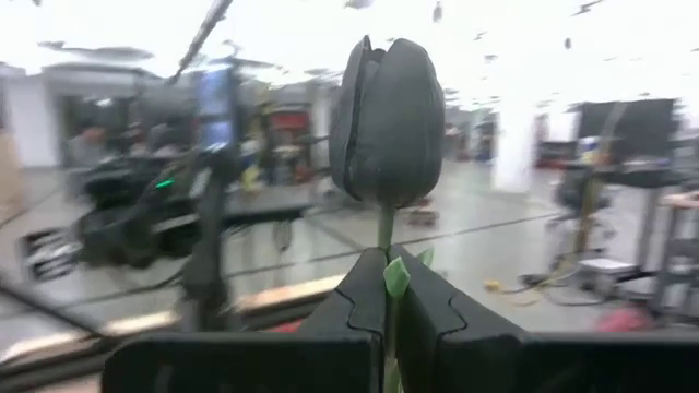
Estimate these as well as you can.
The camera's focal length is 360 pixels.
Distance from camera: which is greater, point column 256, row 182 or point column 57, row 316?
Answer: point column 256, row 182
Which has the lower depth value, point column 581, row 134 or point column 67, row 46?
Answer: point column 581, row 134
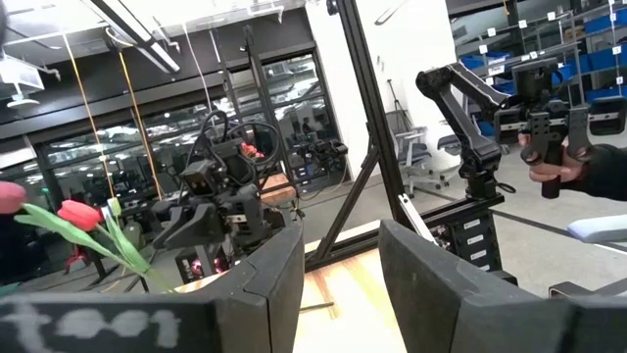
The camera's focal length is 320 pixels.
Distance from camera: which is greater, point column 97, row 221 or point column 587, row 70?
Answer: point column 587, row 70
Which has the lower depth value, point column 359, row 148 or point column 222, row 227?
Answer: point column 222, row 227
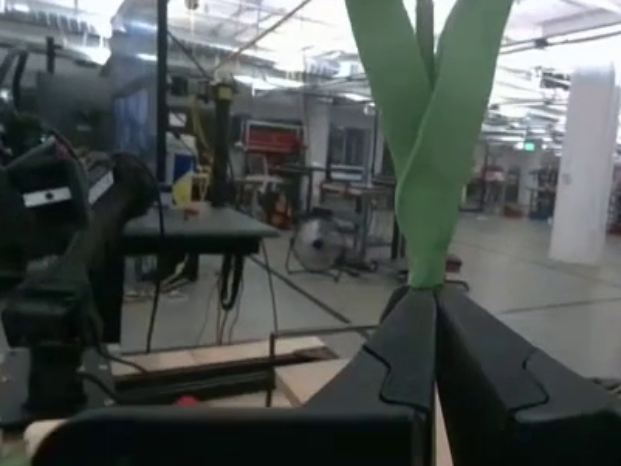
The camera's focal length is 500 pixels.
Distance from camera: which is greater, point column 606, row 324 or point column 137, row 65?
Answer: point column 606, row 324
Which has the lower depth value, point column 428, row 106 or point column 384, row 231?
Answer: point column 428, row 106
